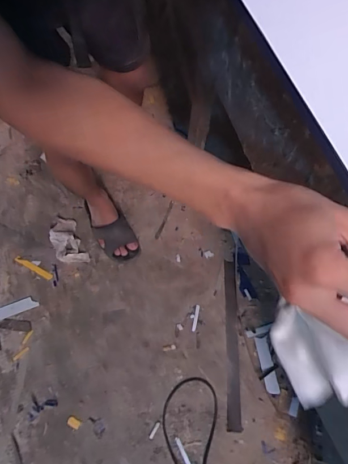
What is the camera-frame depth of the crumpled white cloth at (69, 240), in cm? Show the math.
Edge pixels: (57, 216), (76, 263)
True size across the line of sight: about 16.0 cm
Size in the image = sqrt((76 - 57)^2 + (263 - 216)^2) = 51 px
Focal length: about 350 px
Distance from the camera = focal length * true size / size in the image = 350 * 16.0 / 51 = 109.8 cm
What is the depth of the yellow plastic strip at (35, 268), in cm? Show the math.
Edge pixels: (15, 257), (52, 279)
True size across the line of sight: about 13.4 cm
Size in the image = sqrt((52 - 15)^2 + (279 - 257)^2) = 43 px
Distance from the camera = focal length * true size / size in the image = 350 * 13.4 / 43 = 109.1 cm
